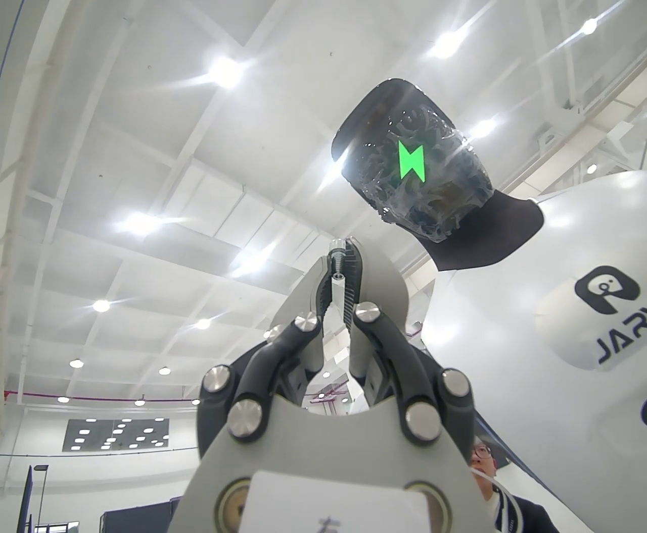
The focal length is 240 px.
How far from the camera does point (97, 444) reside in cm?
422.7

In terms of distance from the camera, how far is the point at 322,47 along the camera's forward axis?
260.1cm

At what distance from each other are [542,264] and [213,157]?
3621mm

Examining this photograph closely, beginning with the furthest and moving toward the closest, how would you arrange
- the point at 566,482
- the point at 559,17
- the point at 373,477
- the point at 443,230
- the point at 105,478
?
the point at 105,478
the point at 559,17
the point at 443,230
the point at 566,482
the point at 373,477

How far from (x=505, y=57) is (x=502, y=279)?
4.269 meters

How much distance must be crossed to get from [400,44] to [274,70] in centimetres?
150.7

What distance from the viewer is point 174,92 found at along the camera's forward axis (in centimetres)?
265.3

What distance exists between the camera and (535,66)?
9.972 feet

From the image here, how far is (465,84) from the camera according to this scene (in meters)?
3.209

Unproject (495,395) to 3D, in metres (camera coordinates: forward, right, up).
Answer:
(0.197, 0.137, -0.119)

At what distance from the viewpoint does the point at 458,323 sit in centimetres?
25.3

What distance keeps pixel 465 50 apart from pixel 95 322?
695.2 cm

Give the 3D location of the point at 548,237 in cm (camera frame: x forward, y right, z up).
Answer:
(21.2, 19.5, 1.4)

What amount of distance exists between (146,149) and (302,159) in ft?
6.597

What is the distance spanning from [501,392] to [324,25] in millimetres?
3414

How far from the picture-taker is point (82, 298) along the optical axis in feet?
11.925

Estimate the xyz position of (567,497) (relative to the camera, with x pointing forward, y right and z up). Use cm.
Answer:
(15.3, 17.3, -18.0)

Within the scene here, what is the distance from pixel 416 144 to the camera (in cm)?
29.7

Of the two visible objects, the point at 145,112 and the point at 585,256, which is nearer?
the point at 585,256

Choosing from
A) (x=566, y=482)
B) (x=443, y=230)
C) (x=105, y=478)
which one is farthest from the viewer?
(x=105, y=478)

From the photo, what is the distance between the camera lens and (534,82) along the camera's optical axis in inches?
126.73

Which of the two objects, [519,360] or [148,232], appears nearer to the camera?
[519,360]

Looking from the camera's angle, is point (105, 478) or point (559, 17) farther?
point (105, 478)
